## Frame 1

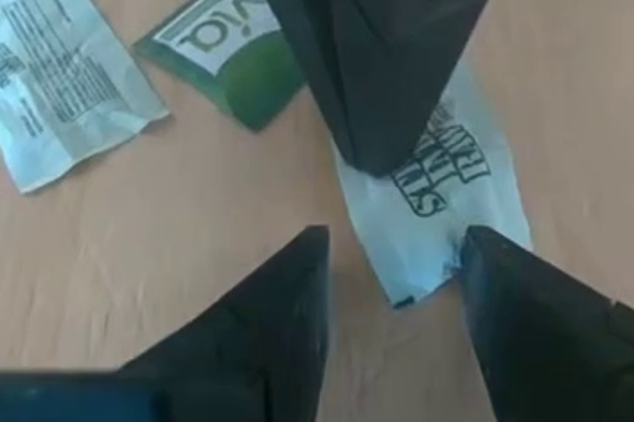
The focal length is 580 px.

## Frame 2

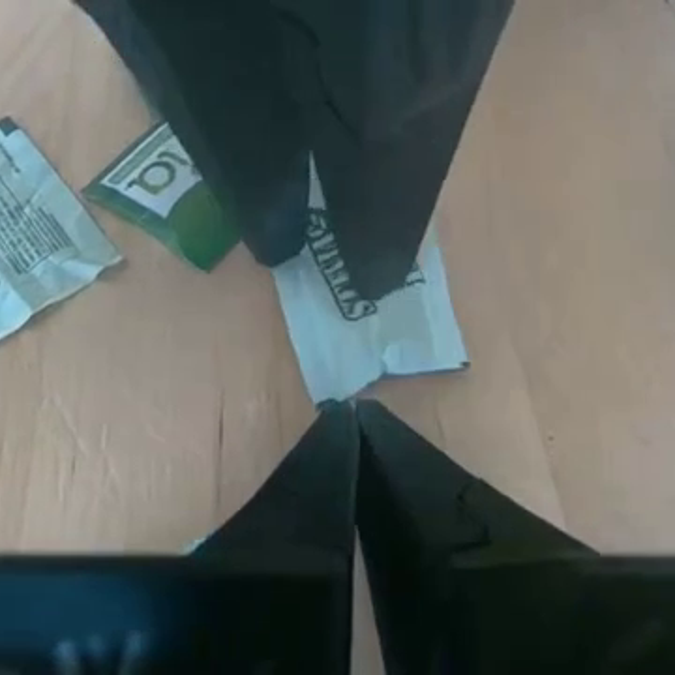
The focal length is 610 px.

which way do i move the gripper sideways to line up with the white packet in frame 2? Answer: left
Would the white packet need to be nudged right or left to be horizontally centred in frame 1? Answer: left
